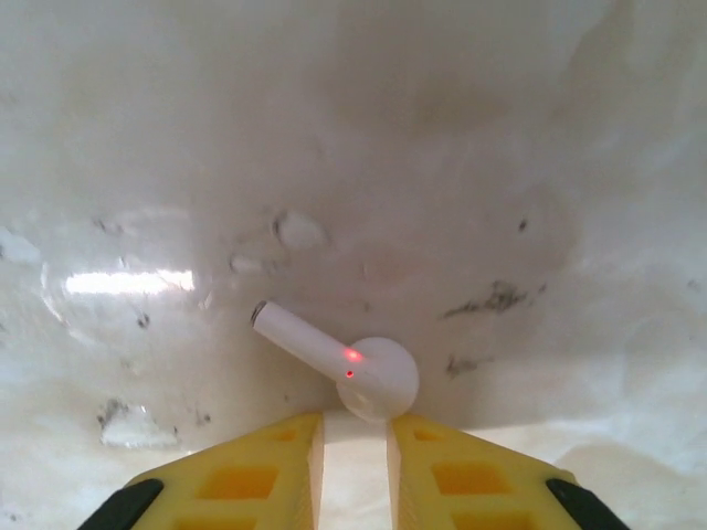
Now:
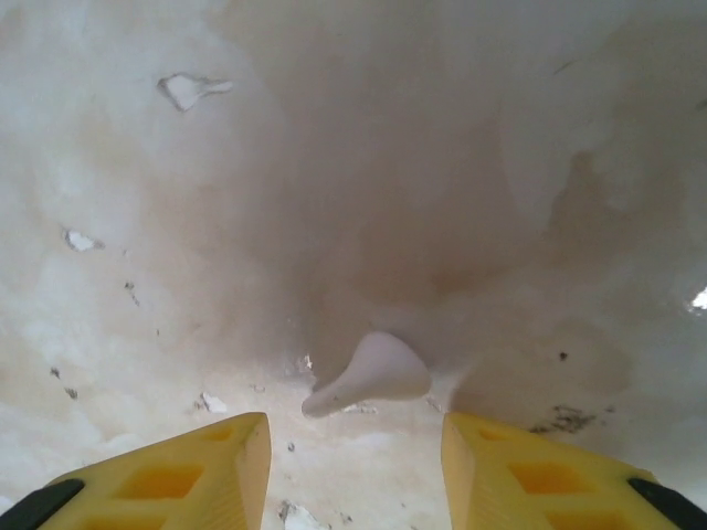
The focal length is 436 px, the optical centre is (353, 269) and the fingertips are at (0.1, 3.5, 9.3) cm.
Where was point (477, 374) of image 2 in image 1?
[432, 237]
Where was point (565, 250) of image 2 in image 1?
[572, 98]
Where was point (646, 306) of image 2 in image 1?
[617, 176]
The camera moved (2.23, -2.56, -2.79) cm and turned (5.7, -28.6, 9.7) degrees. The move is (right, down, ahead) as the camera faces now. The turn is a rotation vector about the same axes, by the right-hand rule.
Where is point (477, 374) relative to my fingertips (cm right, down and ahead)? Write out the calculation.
Match in image 1: (432, 237)
Lens distortion: small
Corrected for the turn = (432, 237) rotated by (-5.7, 28.6, -9.7) degrees = (697, 241)
Shift in x = 697 - 477 = 220 px
Pixels from centre = 697 - 353 = 344 px
Depth = (focal length · move right - pixels from centre · move ahead) / shift = (436 · 2.23 - 344 · (-2.79)) / 220 = (972.28 - (-959.76)) / 220 = 1932.04 / 220 = 8.8 cm
Right of the camera = (x - centre x) · depth / focal length = (477 - 353) · 8.8 / 436 = 2.5 cm
Down from the camera = (y - centre y) · depth / focal length = (374 - 269) · 8.8 / 436 = 2.1 cm
Offset = (right, down, depth) - fingertips = (2.5, 2.1, 8.8) - (0.1, 3.5, 9.3) = (2.4, -1.4, -0.5) cm
If I closed now, would that point be between the fingertips? maybe
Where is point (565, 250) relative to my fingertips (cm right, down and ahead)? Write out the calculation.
Match in image 1: (572, 98)
Lens distortion: small
Corrected for the turn = (572, 98) rotated by (-5.7, 28.6, -9.7) degrees = (897, 2)
Shift in x = 897 - 565 = 332 px
Pixels from centre = 897 - 353 = 544 px
Depth = (focal length · move right - pixels from centre · move ahead) / shift = (436 · 2.23 - 544 · (-2.79)) / 332 = (972.28 - (-1517.76)) / 332 = 2490.04 / 332 = 7.5 cm
Right of the camera = (x - centre x) · depth / focal length = (565 - 353) · 7.5 / 436 = 3.6 cm
Down from the camera = (y - centre y) · depth / focal length = (250 - 269) · 7.5 / 436 = -0.3 cm
Offset = (right, down, depth) - fingertips = (3.6, -0.3, 7.5) - (0.1, 3.5, 9.3) = (3.5, -3.8, -1.8) cm
If I closed now, would that point be between the fingertips? no
